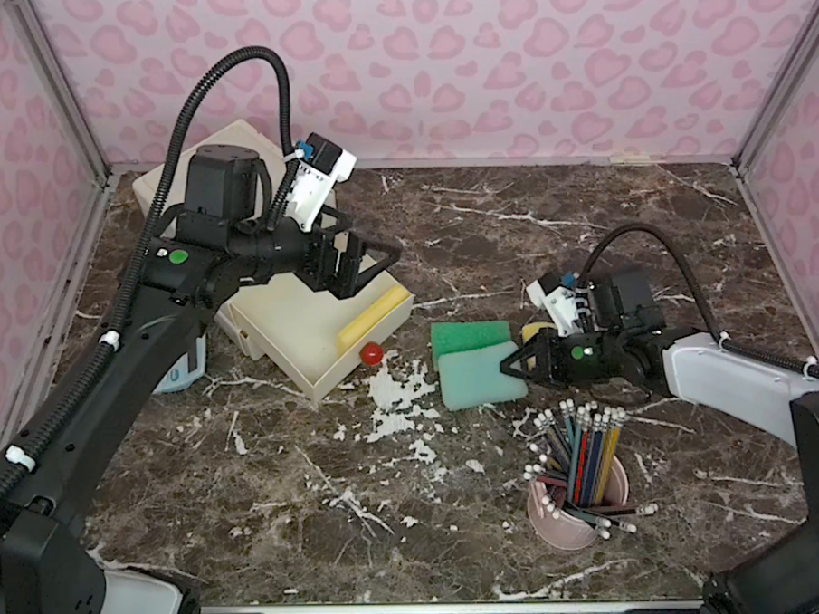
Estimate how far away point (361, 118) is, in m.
1.20
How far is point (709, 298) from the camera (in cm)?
105.0
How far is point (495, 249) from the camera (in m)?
1.12
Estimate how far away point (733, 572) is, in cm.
64.9
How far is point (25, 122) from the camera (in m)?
1.06
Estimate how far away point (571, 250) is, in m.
1.11
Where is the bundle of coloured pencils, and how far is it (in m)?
(573, 449), 0.777 m
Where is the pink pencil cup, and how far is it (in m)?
(556, 531), 0.825 m
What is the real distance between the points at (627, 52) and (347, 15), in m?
0.46
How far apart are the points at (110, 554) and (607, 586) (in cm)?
59.5
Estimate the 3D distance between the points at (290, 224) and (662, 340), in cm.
39.4
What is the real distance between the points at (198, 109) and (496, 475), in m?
0.62
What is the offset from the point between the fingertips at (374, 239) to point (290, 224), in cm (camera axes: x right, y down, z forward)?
-8.2, -1.8, -7.5
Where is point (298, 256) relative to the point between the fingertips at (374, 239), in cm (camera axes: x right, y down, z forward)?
-7.4, 1.5, -8.6
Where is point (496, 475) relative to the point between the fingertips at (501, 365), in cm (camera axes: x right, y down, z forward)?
-1.1, 13.7, -2.6
